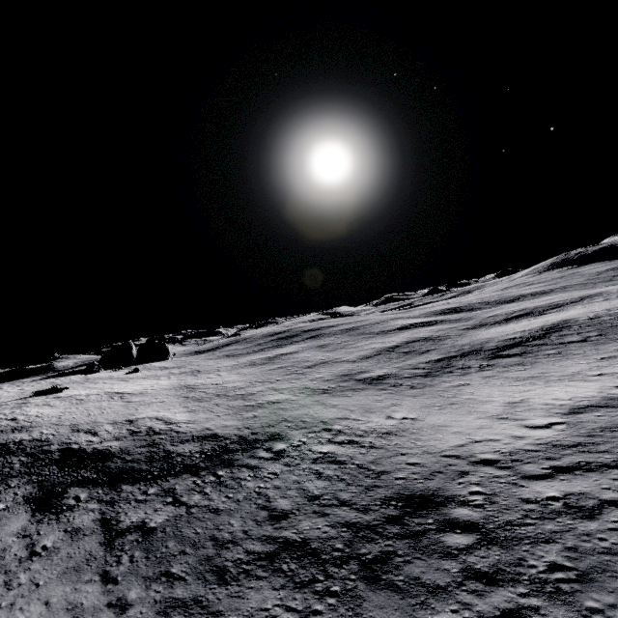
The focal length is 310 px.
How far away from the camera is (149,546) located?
564 inches

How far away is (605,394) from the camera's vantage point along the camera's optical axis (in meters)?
19.3

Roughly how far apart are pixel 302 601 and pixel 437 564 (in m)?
4.66

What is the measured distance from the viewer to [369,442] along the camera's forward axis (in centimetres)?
1981

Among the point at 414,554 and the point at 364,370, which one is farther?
the point at 364,370

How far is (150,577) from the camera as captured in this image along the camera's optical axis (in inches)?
495

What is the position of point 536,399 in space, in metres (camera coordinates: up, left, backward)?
(-6.12, -15.41, -20.94)

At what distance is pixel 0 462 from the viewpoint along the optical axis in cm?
2334

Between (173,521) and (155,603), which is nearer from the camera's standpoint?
(155,603)

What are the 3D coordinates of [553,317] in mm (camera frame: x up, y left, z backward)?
(-1160, -34609, -43688)

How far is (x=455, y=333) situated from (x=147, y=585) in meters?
51.0

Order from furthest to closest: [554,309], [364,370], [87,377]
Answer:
[87,377], [554,309], [364,370]

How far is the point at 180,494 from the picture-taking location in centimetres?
1802

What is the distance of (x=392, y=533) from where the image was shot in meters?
12.1

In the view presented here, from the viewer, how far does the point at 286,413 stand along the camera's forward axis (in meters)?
28.1

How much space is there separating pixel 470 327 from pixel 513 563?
51.0 m

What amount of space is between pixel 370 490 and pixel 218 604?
300 inches

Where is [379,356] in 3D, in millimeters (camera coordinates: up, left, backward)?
(-7029, -10436, -45438)

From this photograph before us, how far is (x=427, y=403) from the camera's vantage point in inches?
967

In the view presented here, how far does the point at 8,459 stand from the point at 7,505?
23.1 ft

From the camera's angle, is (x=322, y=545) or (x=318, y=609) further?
(x=322, y=545)

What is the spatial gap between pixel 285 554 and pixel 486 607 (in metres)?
7.11

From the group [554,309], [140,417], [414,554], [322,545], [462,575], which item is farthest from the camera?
[554,309]
